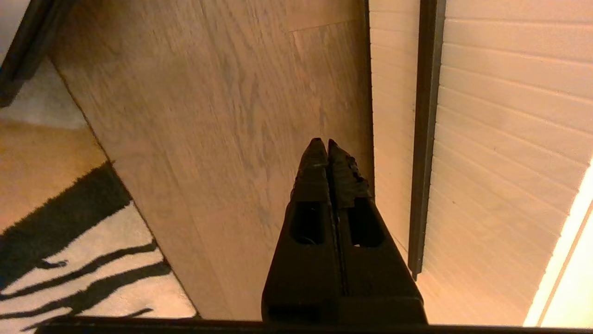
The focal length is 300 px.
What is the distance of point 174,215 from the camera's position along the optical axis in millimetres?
574

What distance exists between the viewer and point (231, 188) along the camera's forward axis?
1.923 feet

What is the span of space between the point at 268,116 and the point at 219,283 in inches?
16.05

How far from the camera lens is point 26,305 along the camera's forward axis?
558 millimetres

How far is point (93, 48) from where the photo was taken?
16.62 inches

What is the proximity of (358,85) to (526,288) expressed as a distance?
1.331ft

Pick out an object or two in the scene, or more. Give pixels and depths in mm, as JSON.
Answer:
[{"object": "striped rug", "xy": [69, 232], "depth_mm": 522}]

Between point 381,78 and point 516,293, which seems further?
point 381,78

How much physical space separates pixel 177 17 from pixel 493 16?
401mm

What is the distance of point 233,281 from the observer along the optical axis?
2.288 feet

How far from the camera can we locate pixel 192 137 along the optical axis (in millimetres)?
517

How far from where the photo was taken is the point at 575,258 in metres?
0.249

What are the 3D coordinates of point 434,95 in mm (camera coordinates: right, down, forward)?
(144, -76, 311)

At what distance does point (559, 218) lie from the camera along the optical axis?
224mm

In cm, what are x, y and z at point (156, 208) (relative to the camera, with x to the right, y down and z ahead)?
(-26.4, 7.4, 55.6)

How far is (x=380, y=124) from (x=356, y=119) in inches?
5.49

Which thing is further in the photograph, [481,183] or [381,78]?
[381,78]

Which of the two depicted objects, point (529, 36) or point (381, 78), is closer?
point (529, 36)
